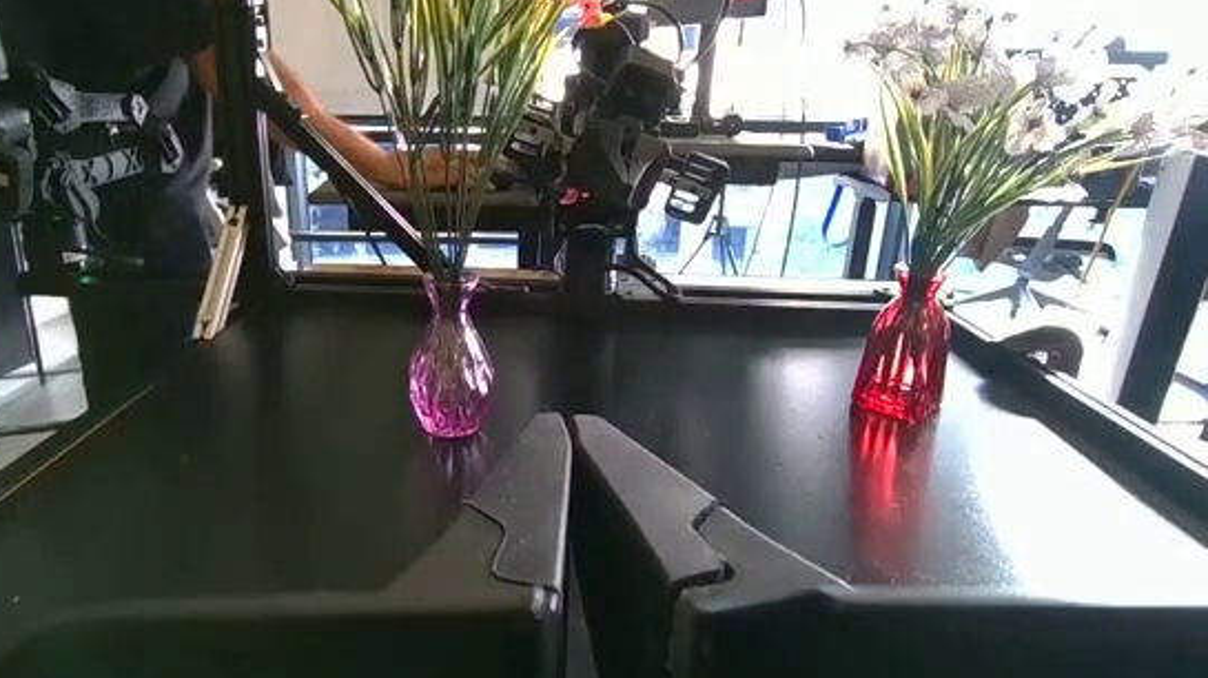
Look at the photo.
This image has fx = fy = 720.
<question>Estimate the camera's range to the purple vase at (451, 368). I need it in cm.</question>
<answer>~49.0 cm.</answer>
<question>What would the red vase at (901, 379) measure tip to tip? I need it in cm.</question>
<answer>~11.1 cm.</answer>
